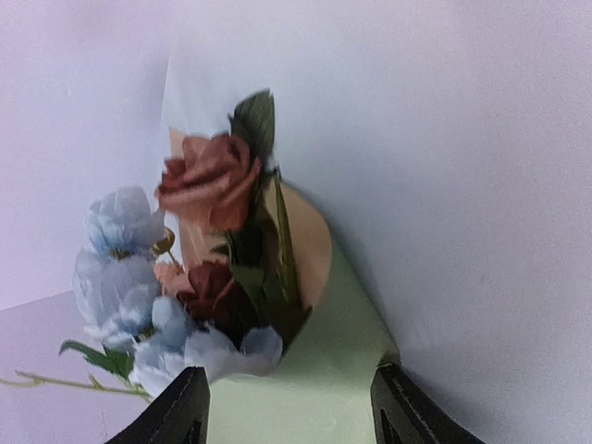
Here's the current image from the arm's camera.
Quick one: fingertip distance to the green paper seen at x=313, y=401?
11 mm
